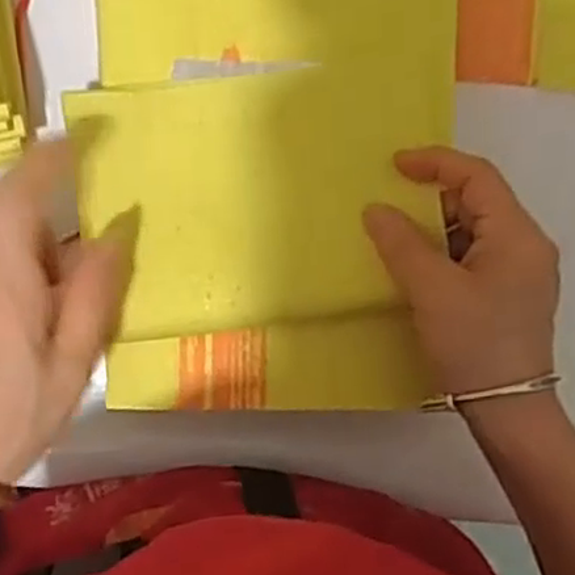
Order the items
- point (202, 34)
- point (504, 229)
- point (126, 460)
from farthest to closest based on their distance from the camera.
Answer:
point (126, 460), point (202, 34), point (504, 229)

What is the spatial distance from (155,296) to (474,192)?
0.460ft

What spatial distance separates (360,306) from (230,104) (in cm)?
10.7

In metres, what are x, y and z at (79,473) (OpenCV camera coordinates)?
(-0.110, 0.098, 0.456)

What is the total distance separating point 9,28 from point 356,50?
15.8 cm

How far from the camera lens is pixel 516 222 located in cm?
38.0

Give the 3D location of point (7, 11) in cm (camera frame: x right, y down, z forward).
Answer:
(-13.0, -12.8, 41.7)

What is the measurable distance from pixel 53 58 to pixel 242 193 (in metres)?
0.127

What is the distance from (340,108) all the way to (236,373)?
0.421 feet

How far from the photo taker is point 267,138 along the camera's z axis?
0.410 m

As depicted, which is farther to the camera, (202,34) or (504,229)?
(202,34)

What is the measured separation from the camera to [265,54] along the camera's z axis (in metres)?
0.415

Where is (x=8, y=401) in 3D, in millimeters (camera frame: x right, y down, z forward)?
(-98, 40, 304)

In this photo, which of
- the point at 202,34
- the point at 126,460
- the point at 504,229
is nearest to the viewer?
the point at 504,229

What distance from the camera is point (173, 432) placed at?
1.544 ft

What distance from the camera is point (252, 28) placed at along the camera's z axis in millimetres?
416

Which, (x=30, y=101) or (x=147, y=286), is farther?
(x=30, y=101)

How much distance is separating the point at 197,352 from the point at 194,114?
107mm

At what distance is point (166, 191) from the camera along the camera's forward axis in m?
0.397

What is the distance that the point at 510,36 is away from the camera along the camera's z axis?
468 mm

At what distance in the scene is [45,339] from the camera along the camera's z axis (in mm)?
313

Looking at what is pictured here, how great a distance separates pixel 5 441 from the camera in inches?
12.08

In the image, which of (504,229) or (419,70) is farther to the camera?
(419,70)
